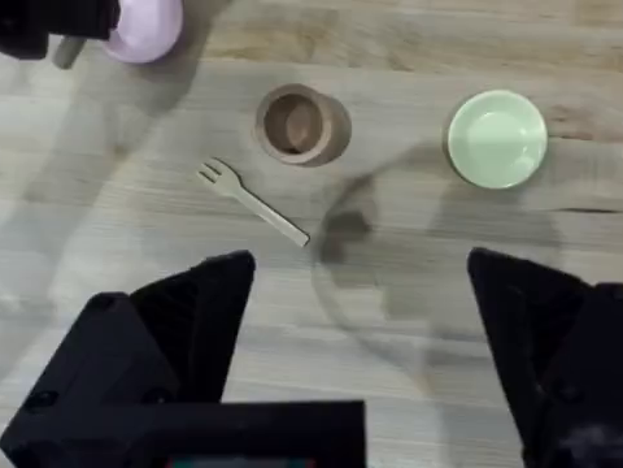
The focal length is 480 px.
In this image, the depth of pixel (164,63) is roughly 42cm.
In the real scene, pixel (447,385) and pixel (435,76) are separated by 27cm, point to point.
The container located at (300,124) lies at a distance from pixel (164,63) of about 13cm.
